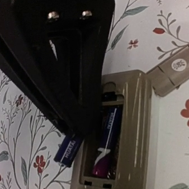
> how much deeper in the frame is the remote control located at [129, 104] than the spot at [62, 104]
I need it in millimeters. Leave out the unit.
21
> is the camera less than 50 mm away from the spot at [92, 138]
no
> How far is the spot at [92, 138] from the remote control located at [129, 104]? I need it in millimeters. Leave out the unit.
31
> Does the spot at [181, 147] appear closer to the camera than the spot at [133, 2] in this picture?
yes
